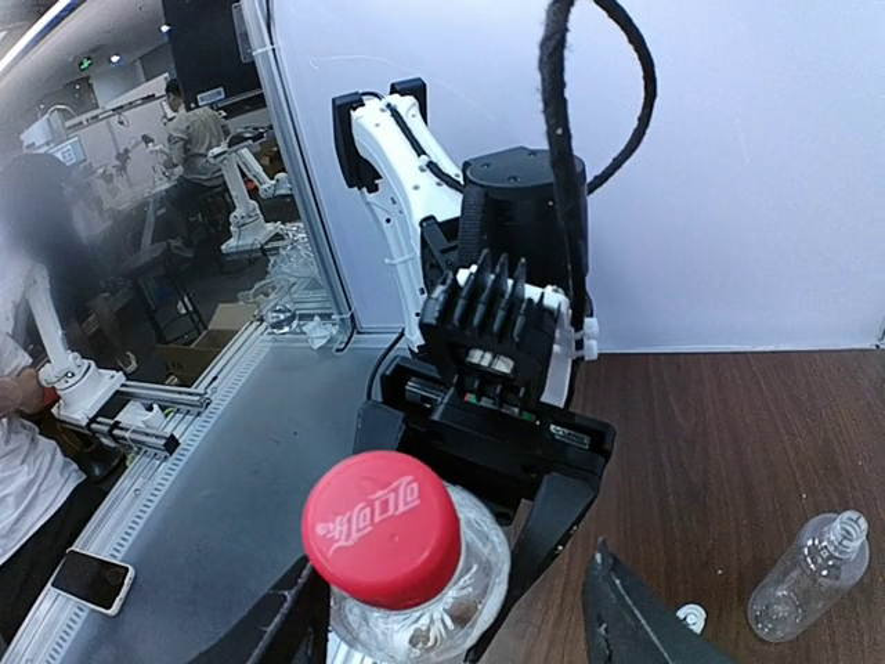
If a cord tied at the lens exactly reached the labelled bottle near (x=827, y=559), would it be too short for the red cap near (x=379, y=522)?
No.
Suppose the labelled bottle near (x=827, y=559) and the red cap near (x=379, y=522) were aligned directly in front of the lens, one behind the other. Which would be hidden, the red cap near (x=379, y=522) or the labelled bottle near (x=827, y=559)?
The labelled bottle.
With zero at the image's left edge, would a horizontal ruler reading at the labelled bottle near (x=827, y=559) exceed one at the red cap near (x=379, y=522)?
Yes.
Would pushing the red-capped bottle near (x=410, y=552) to the left, as seen from the camera, move it toward the labelled bottle near (x=827, y=559)?
No.
